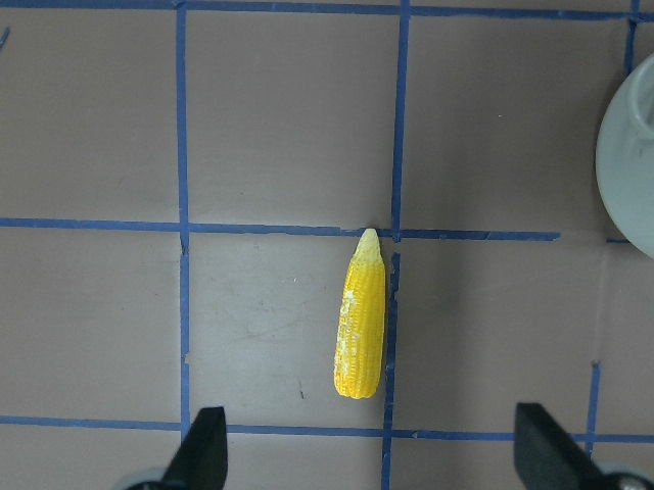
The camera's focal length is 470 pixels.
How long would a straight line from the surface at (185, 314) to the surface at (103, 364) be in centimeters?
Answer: Approximately 11.5 centimetres
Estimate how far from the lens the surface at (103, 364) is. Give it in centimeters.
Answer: Approximately 55.1 centimetres
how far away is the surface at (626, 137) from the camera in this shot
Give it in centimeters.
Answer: Approximately 48.6 centimetres
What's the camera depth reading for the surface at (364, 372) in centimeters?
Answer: Approximately 49.2 centimetres
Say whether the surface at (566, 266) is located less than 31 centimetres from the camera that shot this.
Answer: No
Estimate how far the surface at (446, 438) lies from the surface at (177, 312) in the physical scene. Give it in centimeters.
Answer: Approximately 34.8 centimetres
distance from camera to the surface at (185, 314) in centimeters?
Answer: Approximately 54.3 centimetres
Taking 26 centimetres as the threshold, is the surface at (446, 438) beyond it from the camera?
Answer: Yes
